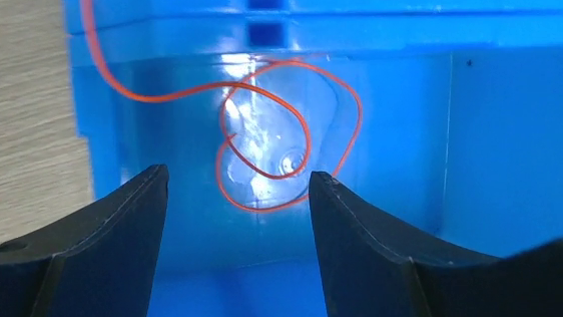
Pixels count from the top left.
Still short of the blue bin at (453, 63) after the jaws advance 0.27 m straight ahead?

no

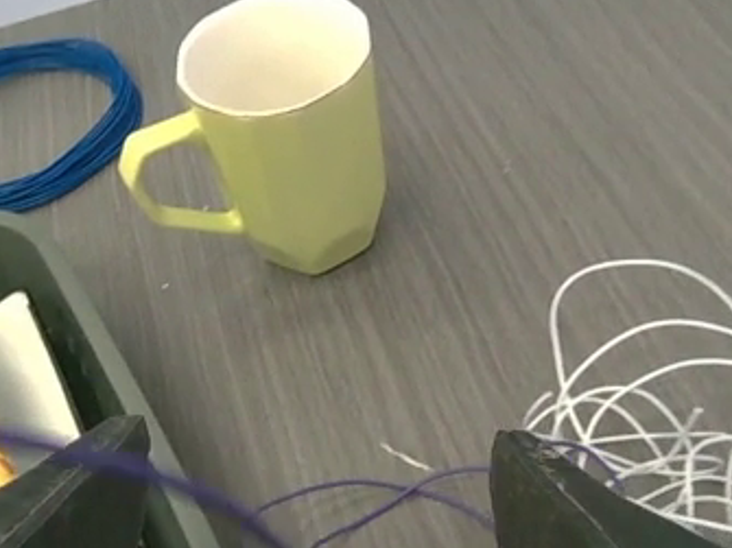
Still short of the pale yellow mug at (276, 79) after the jaws advance 0.2 m straight ahead?

yes

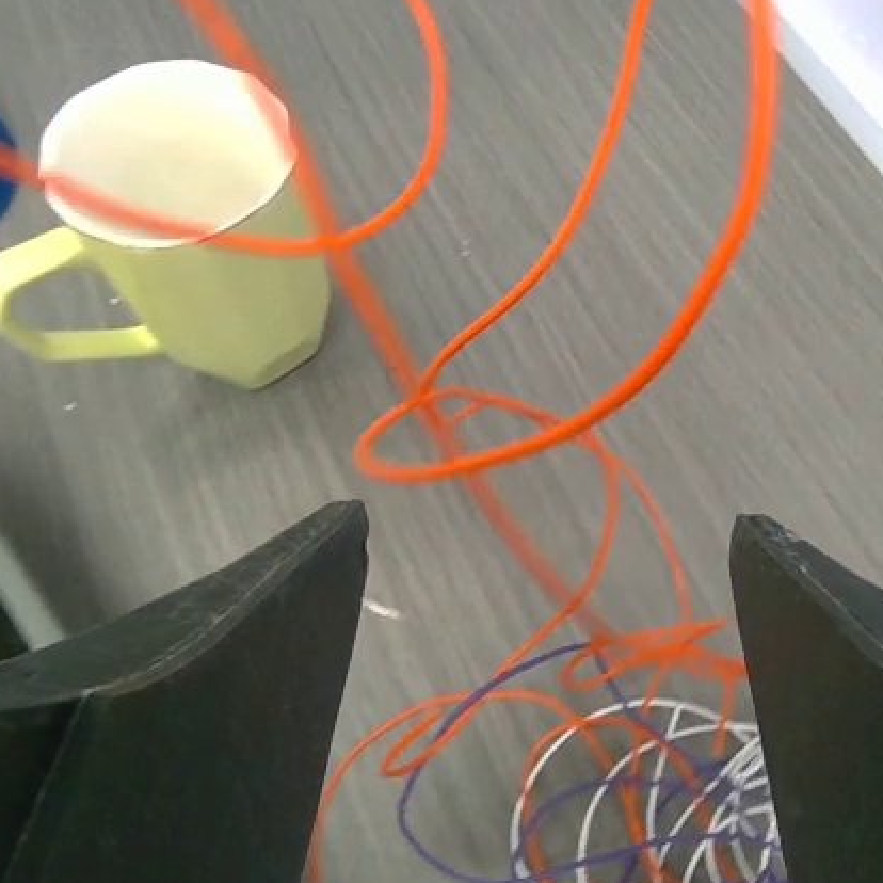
Still short of the pale yellow mug at (169, 137) after the jaws advance 0.1 m straight ahead?

yes

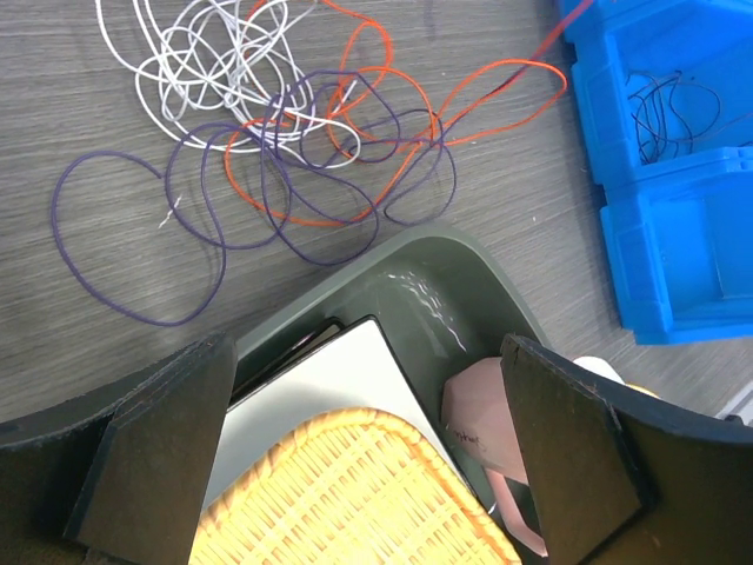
Still short of the green tray at (445, 305) after the jaws advance 0.1 m straight ahead?

yes

